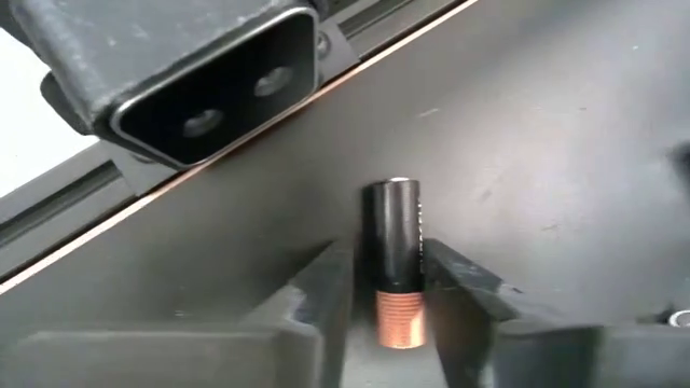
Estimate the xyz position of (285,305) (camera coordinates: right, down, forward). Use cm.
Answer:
(-1.2, 2.1, 6.5)

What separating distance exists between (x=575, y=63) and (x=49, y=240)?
0.584 ft

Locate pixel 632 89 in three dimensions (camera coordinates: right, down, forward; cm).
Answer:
(10.1, -3.8, 12.3)

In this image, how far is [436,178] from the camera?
0.374 ft

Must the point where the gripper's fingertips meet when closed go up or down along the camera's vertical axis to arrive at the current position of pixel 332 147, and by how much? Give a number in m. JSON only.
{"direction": "up", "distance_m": 0.034}

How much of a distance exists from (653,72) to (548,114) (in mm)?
45

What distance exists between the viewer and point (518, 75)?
11.8 cm

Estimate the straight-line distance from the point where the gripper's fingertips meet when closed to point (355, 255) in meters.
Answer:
0.009

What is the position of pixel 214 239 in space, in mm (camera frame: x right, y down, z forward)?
(-41, 14, 106)

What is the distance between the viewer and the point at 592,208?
120 millimetres

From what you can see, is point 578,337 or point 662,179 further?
point 662,179

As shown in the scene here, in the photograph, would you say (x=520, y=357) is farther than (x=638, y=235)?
No

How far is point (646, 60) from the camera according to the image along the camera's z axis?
4.89 inches

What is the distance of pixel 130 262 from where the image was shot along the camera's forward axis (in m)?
0.10

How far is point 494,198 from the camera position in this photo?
116 millimetres

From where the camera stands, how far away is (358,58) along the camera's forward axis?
0.11 meters

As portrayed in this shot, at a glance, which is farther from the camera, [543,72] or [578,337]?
[543,72]

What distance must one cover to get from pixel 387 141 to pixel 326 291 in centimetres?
5.8

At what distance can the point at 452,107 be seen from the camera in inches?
4.53

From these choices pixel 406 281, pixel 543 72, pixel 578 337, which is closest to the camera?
pixel 578 337

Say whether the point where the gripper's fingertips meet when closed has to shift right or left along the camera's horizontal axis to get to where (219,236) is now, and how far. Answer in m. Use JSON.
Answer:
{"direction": "left", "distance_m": 0.050}

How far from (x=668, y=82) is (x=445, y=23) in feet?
0.28

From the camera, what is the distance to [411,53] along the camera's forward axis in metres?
0.11

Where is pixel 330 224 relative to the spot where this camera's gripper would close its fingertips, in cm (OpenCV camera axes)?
(-1.7, -0.9, 0.0)

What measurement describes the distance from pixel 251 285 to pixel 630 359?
3.68 inches

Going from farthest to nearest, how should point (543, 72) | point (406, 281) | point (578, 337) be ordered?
1. point (543, 72)
2. point (406, 281)
3. point (578, 337)

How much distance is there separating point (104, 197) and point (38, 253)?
2.4cm
